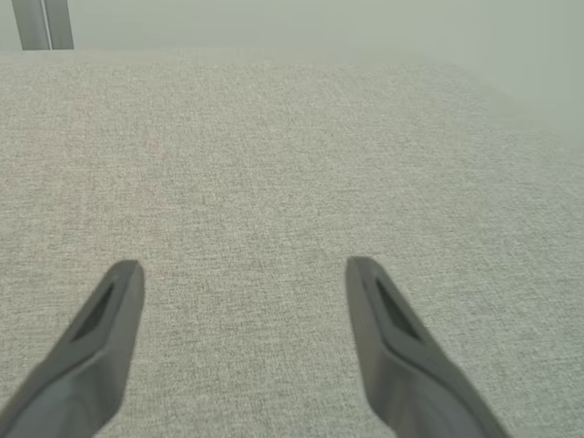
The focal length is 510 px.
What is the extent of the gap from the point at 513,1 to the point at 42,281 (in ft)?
2.753

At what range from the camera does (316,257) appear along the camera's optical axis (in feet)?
0.811

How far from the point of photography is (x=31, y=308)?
0.195 meters

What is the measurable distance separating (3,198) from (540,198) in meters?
0.303

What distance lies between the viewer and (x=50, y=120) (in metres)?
0.304

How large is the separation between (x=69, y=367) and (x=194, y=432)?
0.362ft

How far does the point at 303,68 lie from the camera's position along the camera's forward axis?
0.427 metres

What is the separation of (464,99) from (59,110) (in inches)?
11.94

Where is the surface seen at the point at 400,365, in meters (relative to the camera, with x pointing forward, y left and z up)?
(0.085, -0.017, -0.024)

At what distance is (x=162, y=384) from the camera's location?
0.184m

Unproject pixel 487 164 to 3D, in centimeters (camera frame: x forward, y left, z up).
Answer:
(34.2, -12.3, 3.4)

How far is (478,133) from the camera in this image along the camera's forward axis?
0.375 m

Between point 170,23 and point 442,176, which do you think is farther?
point 170,23

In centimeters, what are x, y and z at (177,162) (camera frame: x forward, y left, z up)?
(28.8, 6.6, 3.3)

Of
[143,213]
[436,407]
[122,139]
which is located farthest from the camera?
[122,139]

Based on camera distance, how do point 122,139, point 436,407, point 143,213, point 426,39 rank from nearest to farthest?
point 436,407, point 143,213, point 122,139, point 426,39

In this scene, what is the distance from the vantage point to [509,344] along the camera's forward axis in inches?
9.03

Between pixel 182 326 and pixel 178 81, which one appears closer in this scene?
pixel 182 326

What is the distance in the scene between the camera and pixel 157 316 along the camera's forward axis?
20.4 cm

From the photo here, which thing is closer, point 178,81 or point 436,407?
point 436,407

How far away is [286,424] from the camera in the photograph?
0.602 feet

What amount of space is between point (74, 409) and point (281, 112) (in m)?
0.301

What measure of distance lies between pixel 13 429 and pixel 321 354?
153 mm
